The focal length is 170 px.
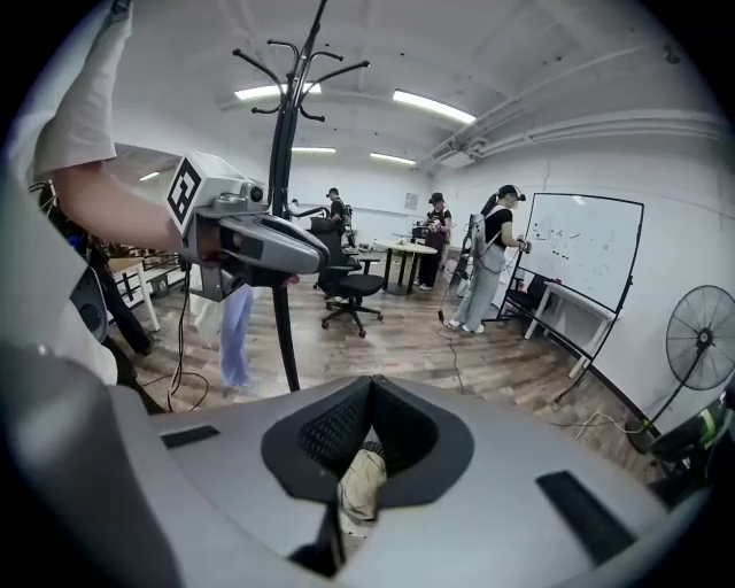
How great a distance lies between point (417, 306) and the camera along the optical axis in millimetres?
2376

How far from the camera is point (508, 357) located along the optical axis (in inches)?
56.56

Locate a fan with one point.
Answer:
[701,339]

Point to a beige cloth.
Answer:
(362, 484)

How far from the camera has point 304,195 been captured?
16.052 feet

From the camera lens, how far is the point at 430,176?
5.132 meters

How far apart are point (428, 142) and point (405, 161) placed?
2.569 feet

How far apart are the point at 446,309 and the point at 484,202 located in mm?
2674

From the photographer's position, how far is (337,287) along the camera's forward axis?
5.039ft

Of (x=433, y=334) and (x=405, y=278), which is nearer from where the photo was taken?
(x=433, y=334)

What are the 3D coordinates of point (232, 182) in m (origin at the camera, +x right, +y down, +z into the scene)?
(-0.152, -0.119, 0.138)

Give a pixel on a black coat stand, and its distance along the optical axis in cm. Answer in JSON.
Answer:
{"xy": [281, 155], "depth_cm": 37.3}

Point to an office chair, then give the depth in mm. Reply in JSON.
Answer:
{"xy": [347, 293], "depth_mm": 1532}

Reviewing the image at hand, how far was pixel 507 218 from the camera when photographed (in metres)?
1.258

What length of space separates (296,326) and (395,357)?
3.279ft

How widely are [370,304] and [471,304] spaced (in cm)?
122.0

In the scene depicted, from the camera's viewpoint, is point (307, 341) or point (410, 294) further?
point (410, 294)

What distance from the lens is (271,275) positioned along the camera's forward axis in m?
0.176

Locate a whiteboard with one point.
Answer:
(586, 247)

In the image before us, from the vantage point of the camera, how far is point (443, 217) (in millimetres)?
2589

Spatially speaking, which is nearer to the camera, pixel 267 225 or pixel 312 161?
pixel 267 225

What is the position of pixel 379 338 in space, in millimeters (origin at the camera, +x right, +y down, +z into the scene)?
(58, 439, 1626)
